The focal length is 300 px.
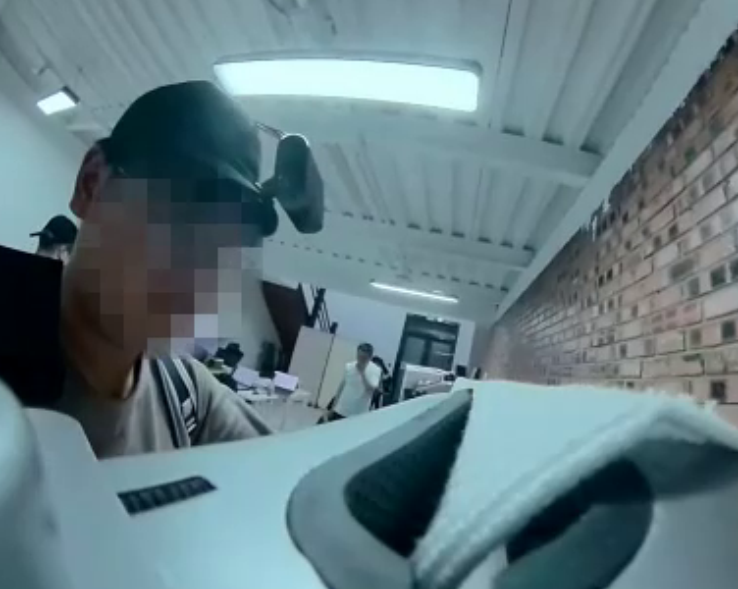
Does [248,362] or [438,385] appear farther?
[248,362]

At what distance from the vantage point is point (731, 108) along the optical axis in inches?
9.39

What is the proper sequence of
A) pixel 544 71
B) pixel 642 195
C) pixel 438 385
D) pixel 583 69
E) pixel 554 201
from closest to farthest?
pixel 438 385 < pixel 642 195 < pixel 583 69 < pixel 544 71 < pixel 554 201

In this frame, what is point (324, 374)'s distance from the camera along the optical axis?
6417 millimetres

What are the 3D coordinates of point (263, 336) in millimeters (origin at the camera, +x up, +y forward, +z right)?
(-947, 6957, -2345)

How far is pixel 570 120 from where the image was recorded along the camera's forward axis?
1.07 meters

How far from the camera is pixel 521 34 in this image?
79.9cm

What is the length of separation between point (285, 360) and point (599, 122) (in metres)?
7.42

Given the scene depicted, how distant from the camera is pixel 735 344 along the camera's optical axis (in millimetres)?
277

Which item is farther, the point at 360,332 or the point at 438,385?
the point at 360,332

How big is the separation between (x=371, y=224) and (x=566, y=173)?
2085 mm

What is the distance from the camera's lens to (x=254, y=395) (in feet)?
11.40

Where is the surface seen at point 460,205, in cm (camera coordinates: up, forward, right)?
(70.9, 220.9, 70.0)

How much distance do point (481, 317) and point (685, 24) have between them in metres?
3.87

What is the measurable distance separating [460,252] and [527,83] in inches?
74.21

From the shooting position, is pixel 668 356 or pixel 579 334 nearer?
pixel 668 356

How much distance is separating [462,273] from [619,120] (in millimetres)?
2850

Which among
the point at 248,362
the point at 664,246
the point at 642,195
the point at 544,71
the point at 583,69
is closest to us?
the point at 664,246

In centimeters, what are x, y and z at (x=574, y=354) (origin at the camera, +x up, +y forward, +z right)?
(-29.9, 109.4, 87.0)

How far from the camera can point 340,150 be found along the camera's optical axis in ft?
6.74

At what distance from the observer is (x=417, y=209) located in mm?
2514

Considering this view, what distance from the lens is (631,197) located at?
2.359 ft

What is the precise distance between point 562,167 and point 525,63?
0.59 metres
